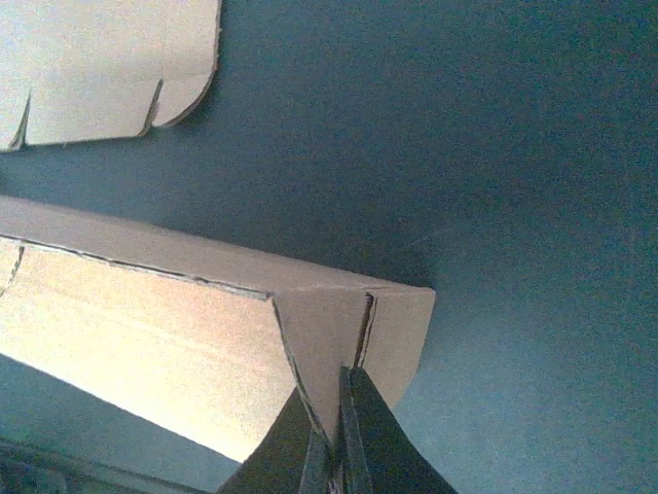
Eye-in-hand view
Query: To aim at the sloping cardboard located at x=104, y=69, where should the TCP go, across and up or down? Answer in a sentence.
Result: Move 234 millimetres to the left and 58 millimetres up to align with the sloping cardboard located at x=104, y=69.
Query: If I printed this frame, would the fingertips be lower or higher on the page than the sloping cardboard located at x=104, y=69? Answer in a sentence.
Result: In the frame, the fingertips appear lower than the sloping cardboard located at x=104, y=69.
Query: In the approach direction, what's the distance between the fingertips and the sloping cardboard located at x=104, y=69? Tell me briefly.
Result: Around 367 millimetres forward.
